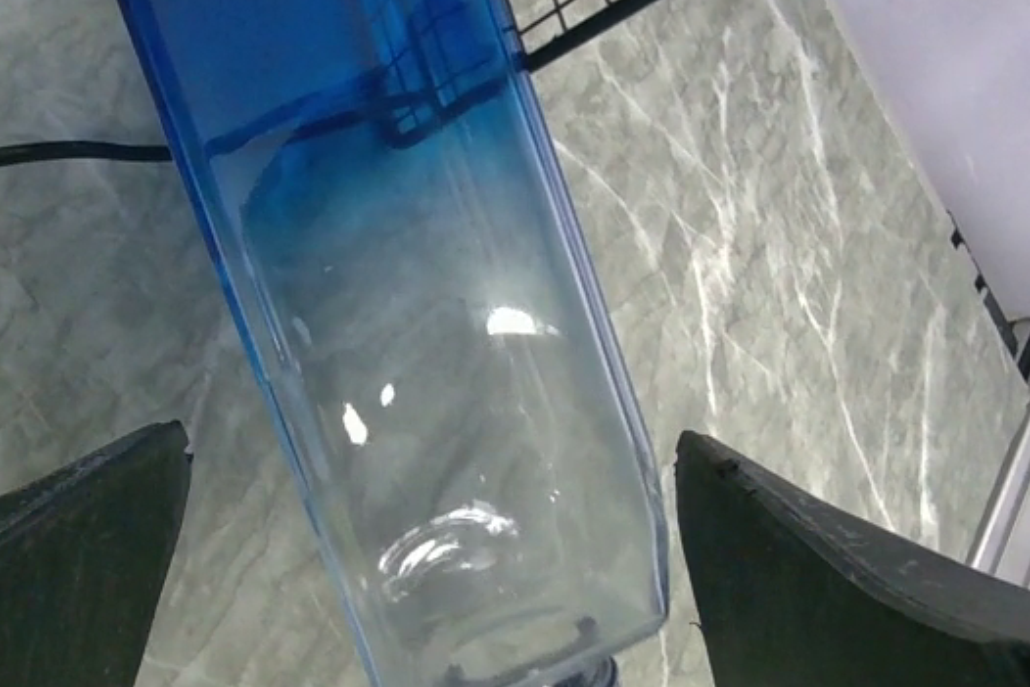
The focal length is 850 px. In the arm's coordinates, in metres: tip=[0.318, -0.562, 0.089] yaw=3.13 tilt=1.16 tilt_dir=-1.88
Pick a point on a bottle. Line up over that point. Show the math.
Bottle: pixel (329, 59)
Where the gripper would land: (429, 446)
Gap right in the image ≈ -0.028 m
Gap up in the image ≈ 0.060 m
Image right, in the arm's axes = (cos(yaw), sin(yaw)) = (cos(3.13), sin(3.13)) = (-1.000, 0.012)
Image up, in the arm's axes = (-sin(yaw), cos(yaw)) = (-0.012, -1.000)
Move = gap right * image right + gap up * image up = -0.028 * (-1.000, 0.012) + 0.060 * (-0.012, -1.000) = (0.027, -0.060) m
Goal = tip + move = (0.318, -0.562) + (0.027, -0.060) = (0.345, -0.622) m
Distance to move = sqrt(0.027^2 + (-0.060)^2) = 0.066 m
Lined up before the move (within 0.02 m)? 0.066 >= 0.02, so no
